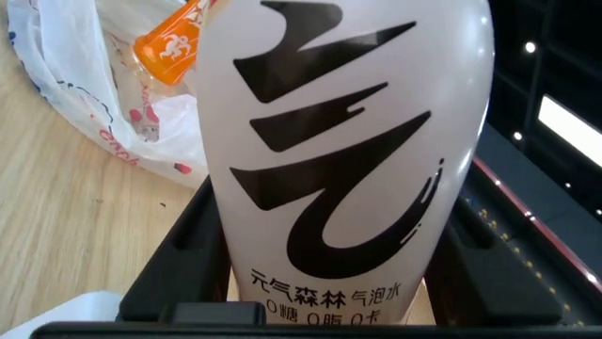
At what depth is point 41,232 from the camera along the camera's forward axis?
0.175 m

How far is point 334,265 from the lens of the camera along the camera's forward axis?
0.235 ft

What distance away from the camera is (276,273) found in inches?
3.01

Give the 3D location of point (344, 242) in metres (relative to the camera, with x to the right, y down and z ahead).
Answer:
(0.010, 0.017, 0.069)

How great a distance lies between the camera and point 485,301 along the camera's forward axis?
0.064m

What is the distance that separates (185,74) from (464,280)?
39.8 centimetres

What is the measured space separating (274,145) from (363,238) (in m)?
0.029

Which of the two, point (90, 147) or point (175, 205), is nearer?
point (90, 147)

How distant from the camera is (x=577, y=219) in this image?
6.262 ft

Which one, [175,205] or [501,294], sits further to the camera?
[175,205]

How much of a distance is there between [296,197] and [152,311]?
3.8 centimetres

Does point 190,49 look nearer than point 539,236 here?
Yes

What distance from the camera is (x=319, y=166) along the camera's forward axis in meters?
0.061

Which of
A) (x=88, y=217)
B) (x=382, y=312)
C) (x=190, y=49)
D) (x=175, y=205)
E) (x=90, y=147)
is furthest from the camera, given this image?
(x=190, y=49)

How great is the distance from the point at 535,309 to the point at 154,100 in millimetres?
390

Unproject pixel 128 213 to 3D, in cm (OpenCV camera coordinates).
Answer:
(-13.3, 3.5, 24.0)

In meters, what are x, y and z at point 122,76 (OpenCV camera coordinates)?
(-0.194, -0.102, 0.339)

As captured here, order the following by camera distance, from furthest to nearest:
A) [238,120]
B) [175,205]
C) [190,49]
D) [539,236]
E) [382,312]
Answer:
[539,236] > [190,49] > [175,205] > [382,312] > [238,120]

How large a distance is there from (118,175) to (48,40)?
0.116 meters

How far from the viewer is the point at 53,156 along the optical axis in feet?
0.689

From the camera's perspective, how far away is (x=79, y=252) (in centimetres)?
18.6

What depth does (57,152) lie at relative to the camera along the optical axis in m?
0.215

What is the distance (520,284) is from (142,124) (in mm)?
332
